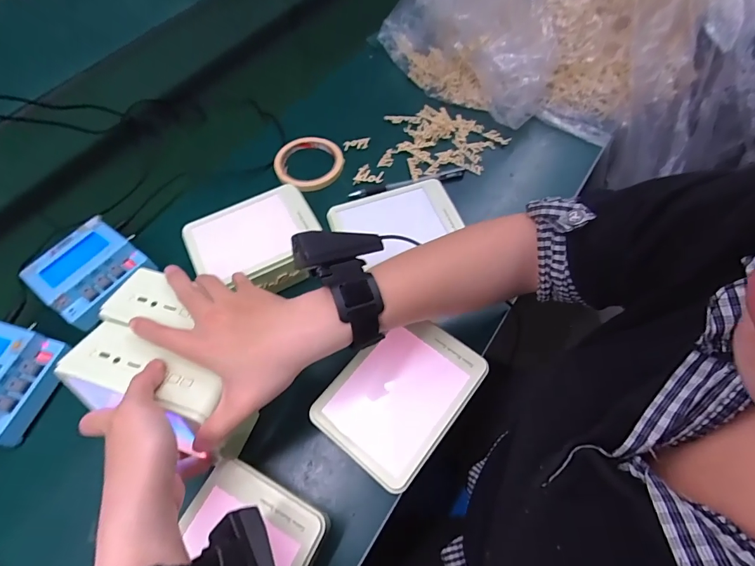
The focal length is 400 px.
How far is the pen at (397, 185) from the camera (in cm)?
53.6
